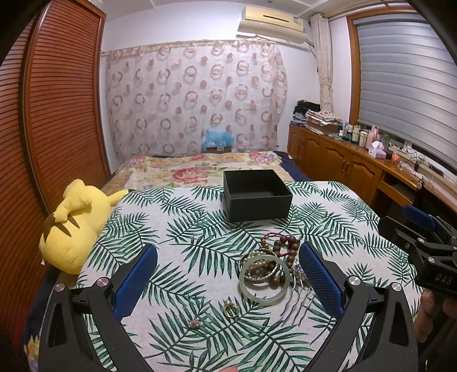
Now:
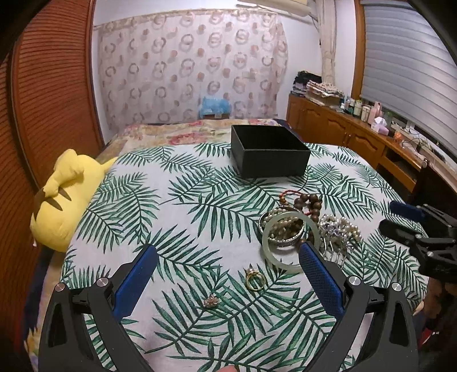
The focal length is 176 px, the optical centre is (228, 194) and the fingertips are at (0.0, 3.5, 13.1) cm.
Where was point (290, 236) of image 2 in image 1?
[265, 274]
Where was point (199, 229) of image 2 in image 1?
[190, 267]
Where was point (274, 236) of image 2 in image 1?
[250, 274]
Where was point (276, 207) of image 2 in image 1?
[256, 248]
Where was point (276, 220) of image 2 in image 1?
[252, 261]
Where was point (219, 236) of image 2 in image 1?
[205, 273]
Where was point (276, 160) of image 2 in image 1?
[260, 207]
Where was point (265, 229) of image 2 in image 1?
[242, 269]
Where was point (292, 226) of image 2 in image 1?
[267, 266]
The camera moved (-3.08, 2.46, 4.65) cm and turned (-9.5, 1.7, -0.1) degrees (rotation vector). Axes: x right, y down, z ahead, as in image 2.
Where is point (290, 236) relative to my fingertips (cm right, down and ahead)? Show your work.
In image 1: (265, 274)
Lens distortion: small
With the camera's turn undone = (265, 274) rotated by (9.5, -1.7, 0.1) degrees = (257, 241)
Shift in x = 257 − 290 = -33 px
Pixels from centre = 257 − 228 = 29 px
Depth = (focal length × move right − pixels from centre × move ahead) ÷ shift = (176 × (-3.08) − 29 × 4.65) ÷ (-33) = (-542.08 − 134.85) ÷ (-33) = -676.93 ÷ (-33) = 20.5 cm
Right of the camera ≈ 7.7 cm
Down from the camera ≈ 5.1 cm
From the fingertips = (right, down, depth) − fingertips = (7.7, 5.1, 20.5) − (0.0, 3.5, 13.1) = (7.7, 1.6, 7.4) cm
Between the fingers? no
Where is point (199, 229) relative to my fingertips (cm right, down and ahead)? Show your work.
In image 1: (190, 267)
Lens distortion: too large to triangulate
Depth ≈ 22.2 cm
Right of the camera = (x − centre x) × depth ÷ focal length = (199 − 228) × 22.2 ÷ 176 = -3.7 cm
Down from the camera = (y − centre y) × depth ÷ focal length = (229 − 194) × 22.2 ÷ 176 = 4.4 cm
From the fingertips = (right, down, depth) − fingertips = (-3.7, 4.4, 22.2) − (0.0, 3.5, 13.1) = (-3.7, 0.9, 9.1) cm
Between the fingers? no
